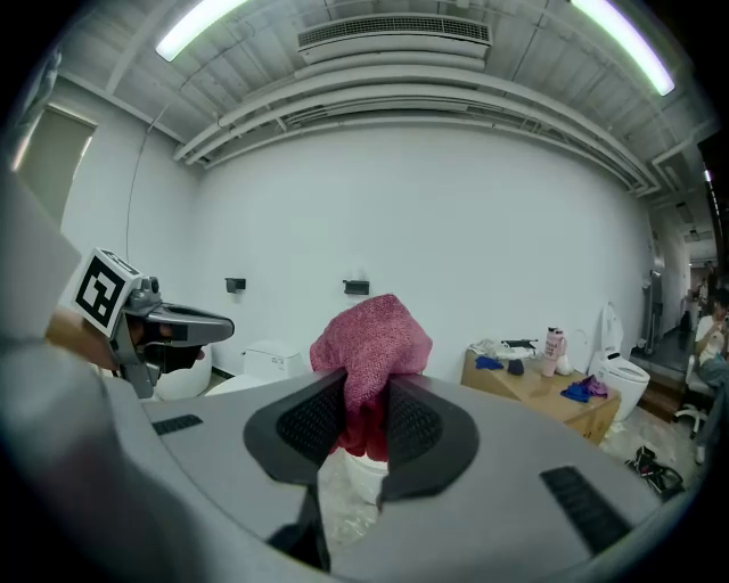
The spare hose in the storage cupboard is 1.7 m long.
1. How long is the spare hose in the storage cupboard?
1.7 m
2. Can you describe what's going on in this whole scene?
A gripper holds up a piece of fabric in a white-walled room with exposed pipes along the ceiling. Toilets stand near the wall, and a low wooden table on the right has a few items on it. Another gripper with a black-and-white marker is on the left, and a person sits at the far right.
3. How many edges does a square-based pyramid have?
A square-based pyramid has eight edges.
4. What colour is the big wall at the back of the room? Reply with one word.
White
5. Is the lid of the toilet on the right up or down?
The lid of the toilet on the right is up.
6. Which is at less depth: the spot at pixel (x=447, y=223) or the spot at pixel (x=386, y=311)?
the spot at pixel (x=386, y=311)
